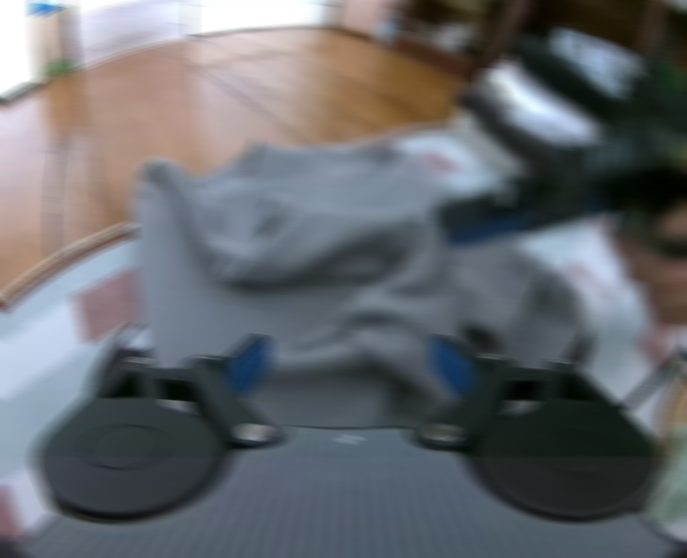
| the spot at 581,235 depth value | 39.6 cm |
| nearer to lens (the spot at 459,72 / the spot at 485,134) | the spot at 485,134 |
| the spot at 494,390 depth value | 7.6 cm |
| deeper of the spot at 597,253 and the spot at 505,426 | the spot at 597,253 |
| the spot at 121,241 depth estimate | 26.1 cm |
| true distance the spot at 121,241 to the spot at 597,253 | 61.9 cm |
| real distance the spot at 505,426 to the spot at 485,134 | 46.4 cm |
